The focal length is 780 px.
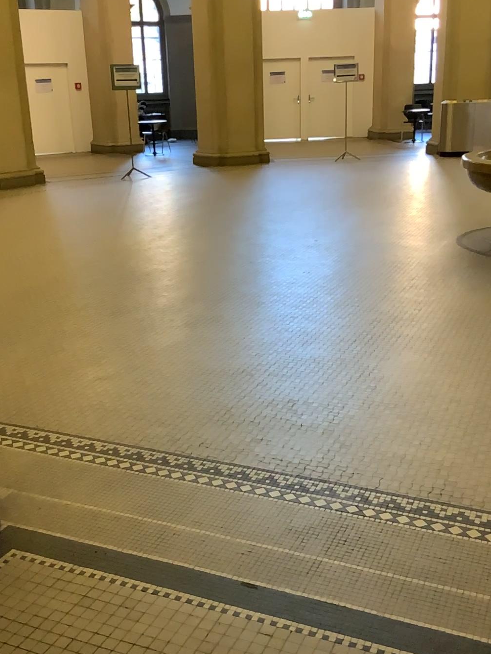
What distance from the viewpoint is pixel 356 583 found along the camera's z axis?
2477 millimetres

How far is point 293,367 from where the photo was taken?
14.1ft

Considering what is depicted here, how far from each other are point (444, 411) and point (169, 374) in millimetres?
1481

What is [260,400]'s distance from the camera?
3.91m

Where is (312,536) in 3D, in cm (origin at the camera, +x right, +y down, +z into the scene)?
(24, 74, 275)

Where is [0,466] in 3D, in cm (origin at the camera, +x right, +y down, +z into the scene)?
(-105, 60, 334)

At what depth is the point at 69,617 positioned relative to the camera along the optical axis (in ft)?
7.74

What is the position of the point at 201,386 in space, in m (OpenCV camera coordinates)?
(-0.23, 0.31, 4.11)

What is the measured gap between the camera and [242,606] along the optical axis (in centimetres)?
238

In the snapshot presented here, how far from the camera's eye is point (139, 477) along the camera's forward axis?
3.20 metres

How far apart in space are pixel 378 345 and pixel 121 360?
1.50 m

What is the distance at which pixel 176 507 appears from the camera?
2975 mm

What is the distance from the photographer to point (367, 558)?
2608 mm

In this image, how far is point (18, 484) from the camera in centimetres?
316
